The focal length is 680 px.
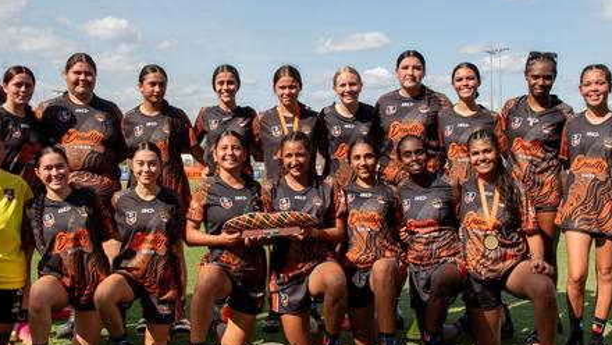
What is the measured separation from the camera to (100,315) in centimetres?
449

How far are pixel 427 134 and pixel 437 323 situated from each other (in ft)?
5.65

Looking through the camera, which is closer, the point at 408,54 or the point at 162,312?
the point at 162,312

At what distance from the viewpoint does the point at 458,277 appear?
4408mm

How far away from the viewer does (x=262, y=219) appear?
4.32m

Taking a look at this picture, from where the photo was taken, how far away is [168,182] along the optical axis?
216 inches

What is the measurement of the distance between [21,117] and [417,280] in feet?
10.7

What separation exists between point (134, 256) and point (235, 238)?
79 cm

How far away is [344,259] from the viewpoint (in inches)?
185

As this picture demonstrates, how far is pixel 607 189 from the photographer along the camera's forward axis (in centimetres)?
476

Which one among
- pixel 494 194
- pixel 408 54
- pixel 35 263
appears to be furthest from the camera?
pixel 35 263

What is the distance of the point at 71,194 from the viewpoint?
4.64 meters

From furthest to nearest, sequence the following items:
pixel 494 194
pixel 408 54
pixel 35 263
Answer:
pixel 35 263
pixel 408 54
pixel 494 194

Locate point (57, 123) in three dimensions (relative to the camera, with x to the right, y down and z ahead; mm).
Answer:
(-1954, -387, 5334)

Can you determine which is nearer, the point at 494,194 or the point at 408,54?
the point at 494,194

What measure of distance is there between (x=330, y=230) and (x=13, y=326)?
2244mm

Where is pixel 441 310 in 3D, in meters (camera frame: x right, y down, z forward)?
(0.88, 0.90, 4.40)

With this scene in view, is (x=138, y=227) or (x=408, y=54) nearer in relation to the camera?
(x=138, y=227)

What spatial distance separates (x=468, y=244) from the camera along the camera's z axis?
4.51 meters

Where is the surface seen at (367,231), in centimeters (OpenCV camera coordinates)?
(42, 40, 462)

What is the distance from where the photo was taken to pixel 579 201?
4790mm

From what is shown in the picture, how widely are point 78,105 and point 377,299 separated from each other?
112 inches

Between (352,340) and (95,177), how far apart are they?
235 cm
